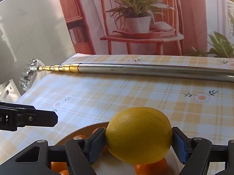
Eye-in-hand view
I'm about to grab the yellow round citrus fruit at [138, 135]. How wide is it (mm)? Roughly is fine. Answer in JSON.
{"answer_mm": 50}
